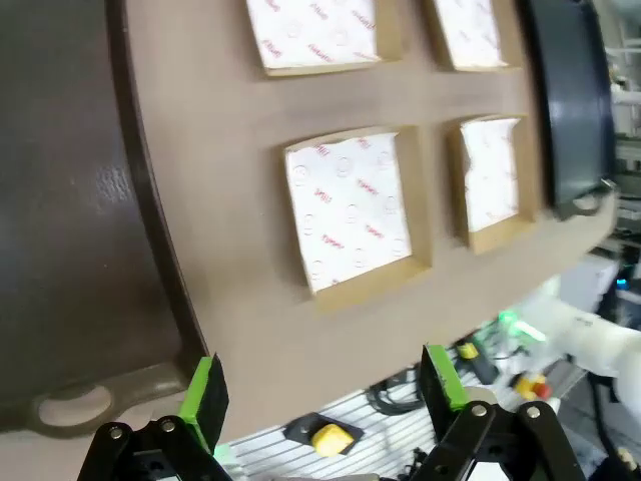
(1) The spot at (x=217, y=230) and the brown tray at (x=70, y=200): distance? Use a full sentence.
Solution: The segment joining the spot at (x=217, y=230) and the brown tray at (x=70, y=200) has a length of 12.3 centimetres.
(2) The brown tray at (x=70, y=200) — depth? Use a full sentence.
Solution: In this image, the depth of the brown tray at (x=70, y=200) is roughly 22.8 centimetres.
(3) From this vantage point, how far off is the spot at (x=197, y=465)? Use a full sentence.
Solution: In this image, the depth of the spot at (x=197, y=465) is roughly 7.9 centimetres.
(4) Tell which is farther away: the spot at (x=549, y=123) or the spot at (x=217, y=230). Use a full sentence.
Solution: For the spot at (x=549, y=123) versus the spot at (x=217, y=230), the deeper object is the spot at (x=549, y=123).
